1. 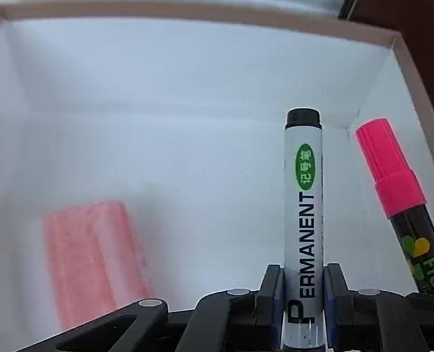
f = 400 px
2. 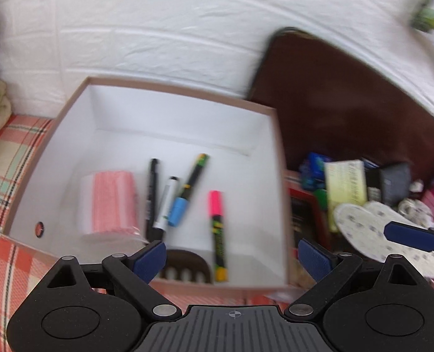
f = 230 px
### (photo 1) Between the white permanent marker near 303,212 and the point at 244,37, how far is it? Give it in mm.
The distance from the point at 244,37 to the white permanent marker near 303,212 is 180 mm.

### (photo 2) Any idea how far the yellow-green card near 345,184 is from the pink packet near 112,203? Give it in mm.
Straight-line distance, the yellow-green card near 345,184 to the pink packet near 112,203: 367 mm.

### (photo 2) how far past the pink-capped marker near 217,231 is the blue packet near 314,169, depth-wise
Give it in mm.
The depth of the blue packet near 314,169 exceeds that of the pink-capped marker near 217,231 by 69 mm.

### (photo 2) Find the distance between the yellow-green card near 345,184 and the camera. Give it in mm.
The camera depth at the yellow-green card near 345,184 is 353 mm.

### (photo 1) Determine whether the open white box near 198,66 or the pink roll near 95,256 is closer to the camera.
Comparing how far the open white box near 198,66 and the pink roll near 95,256 are from the camera, the nearer is the pink roll.

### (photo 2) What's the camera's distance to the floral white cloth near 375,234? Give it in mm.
The camera is separated from the floral white cloth near 375,234 by 291 mm.

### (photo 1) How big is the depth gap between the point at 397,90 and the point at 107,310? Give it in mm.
Along the optical axis, the point at 397,90 is offset behind the point at 107,310 by 38 mm.

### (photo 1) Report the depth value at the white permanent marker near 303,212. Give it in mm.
Measured from the camera, the white permanent marker near 303,212 is 143 mm away.

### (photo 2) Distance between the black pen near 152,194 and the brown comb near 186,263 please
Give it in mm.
The distance from the black pen near 152,194 to the brown comb near 186,263 is 115 mm.

